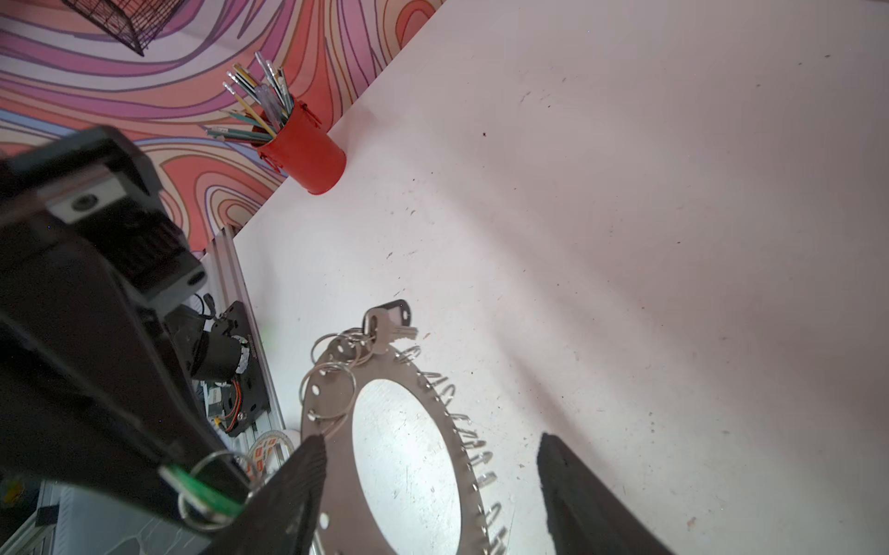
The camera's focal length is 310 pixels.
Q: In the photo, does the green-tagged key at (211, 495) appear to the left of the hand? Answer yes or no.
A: Yes
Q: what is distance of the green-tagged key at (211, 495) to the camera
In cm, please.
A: 8.8
